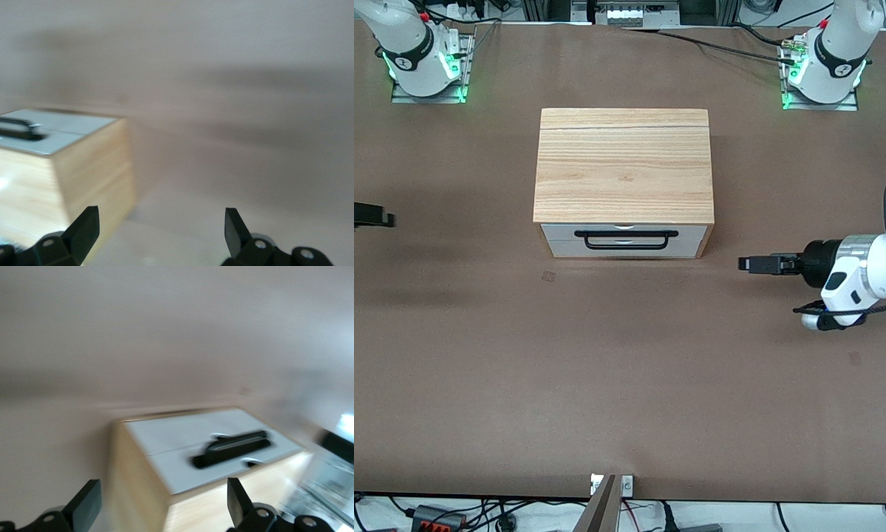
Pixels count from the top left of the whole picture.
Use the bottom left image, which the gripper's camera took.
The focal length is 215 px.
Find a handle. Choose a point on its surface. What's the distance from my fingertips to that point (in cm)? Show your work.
Where the fingertips would meet: at (165, 482), depth ≈ 16.4 cm
Handle: at (231, 449), depth ≈ 35.5 cm
Forward = object depth − fingertip depth = 35.5 − 16.4 = 19.1 cm
Right of the fingertips ≈ 9.9 cm
Down from the fingertips ≈ 1.7 cm
Straight-line distance = √(forward² + right² + down²) = √(19.1² + 9.9² + 1.7²) = 21.6 cm
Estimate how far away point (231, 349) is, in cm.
48.6
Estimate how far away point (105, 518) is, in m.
0.495
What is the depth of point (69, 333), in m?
0.297
